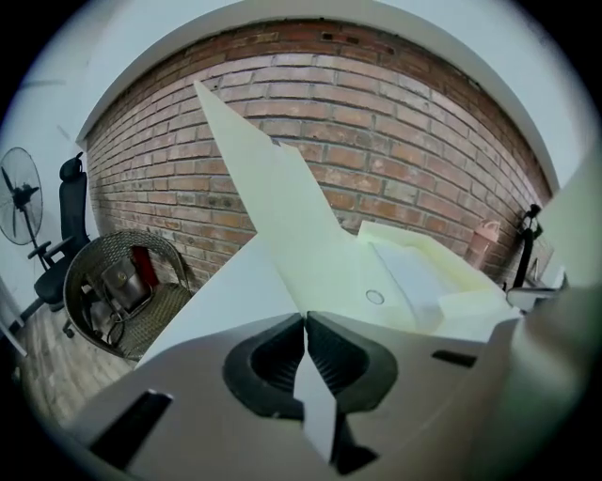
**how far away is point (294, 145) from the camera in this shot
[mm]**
346

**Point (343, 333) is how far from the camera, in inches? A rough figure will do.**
3

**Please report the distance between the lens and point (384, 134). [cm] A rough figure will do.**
30

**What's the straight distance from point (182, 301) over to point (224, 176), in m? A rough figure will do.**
0.59

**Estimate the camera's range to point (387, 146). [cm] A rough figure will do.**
32

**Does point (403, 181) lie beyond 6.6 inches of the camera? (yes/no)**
yes

